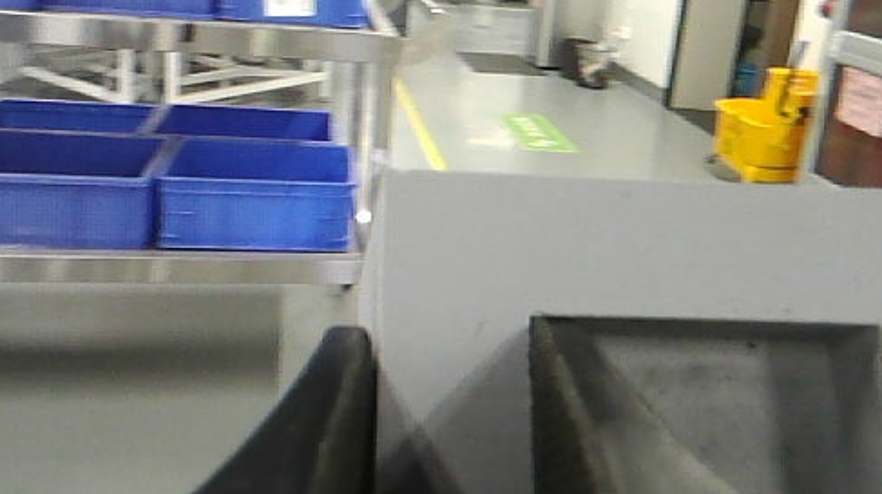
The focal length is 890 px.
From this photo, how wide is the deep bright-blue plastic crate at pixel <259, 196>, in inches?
about 16.1 inches
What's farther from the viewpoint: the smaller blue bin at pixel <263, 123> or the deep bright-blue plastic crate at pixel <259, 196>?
the smaller blue bin
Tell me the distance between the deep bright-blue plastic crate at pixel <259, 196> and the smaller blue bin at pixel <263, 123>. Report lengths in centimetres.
about 57.4 centimetres
